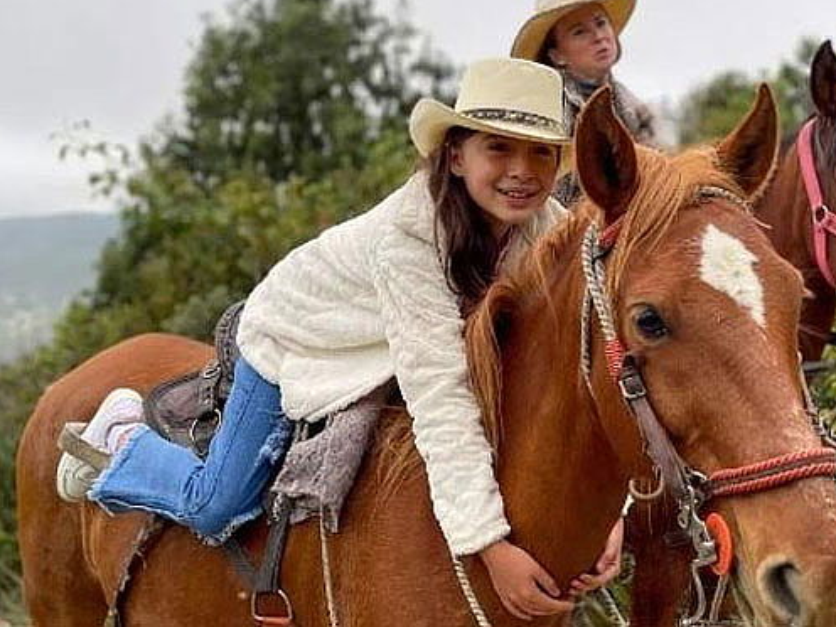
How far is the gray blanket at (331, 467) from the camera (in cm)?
298.0
